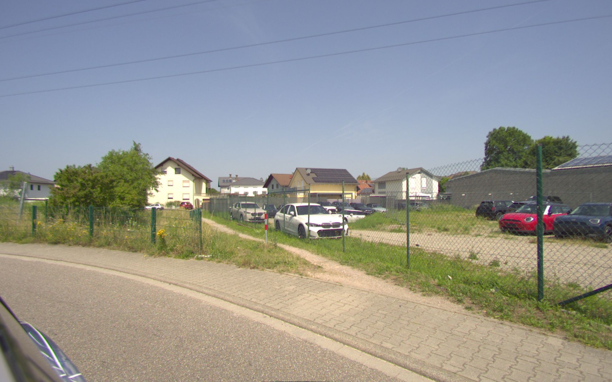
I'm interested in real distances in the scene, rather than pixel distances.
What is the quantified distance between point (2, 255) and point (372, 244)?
33.3ft

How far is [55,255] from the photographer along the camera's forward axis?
7.76 meters

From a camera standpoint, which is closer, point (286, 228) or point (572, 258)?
point (572, 258)

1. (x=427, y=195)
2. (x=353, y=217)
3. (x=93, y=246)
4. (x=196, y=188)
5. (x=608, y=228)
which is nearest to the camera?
(x=93, y=246)

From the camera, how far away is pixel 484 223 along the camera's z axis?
1969cm

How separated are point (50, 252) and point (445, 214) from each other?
1108 inches

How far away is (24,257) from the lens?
7.63 meters

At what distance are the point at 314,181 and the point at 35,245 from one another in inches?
1760

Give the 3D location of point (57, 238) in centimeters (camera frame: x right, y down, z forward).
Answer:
(-716, 139, 936)

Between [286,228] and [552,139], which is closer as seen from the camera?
[286,228]

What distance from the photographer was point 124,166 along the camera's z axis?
3564cm

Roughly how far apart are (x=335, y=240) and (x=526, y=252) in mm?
5952

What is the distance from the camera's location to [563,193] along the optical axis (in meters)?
32.6

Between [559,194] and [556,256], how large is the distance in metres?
30.8

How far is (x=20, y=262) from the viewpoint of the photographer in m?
7.15

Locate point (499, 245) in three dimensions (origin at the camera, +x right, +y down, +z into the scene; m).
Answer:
(7.01, 1.92, 11.27)

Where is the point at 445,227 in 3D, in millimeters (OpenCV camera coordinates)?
(8022, 2045, 17733)

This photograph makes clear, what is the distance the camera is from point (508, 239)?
43.5 ft

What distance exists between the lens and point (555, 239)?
41.2 feet

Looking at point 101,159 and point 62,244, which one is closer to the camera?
point 62,244

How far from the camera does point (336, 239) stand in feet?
39.2

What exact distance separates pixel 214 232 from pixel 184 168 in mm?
65819

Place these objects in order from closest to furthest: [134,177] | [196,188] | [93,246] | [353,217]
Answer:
[93,246] → [353,217] → [134,177] → [196,188]
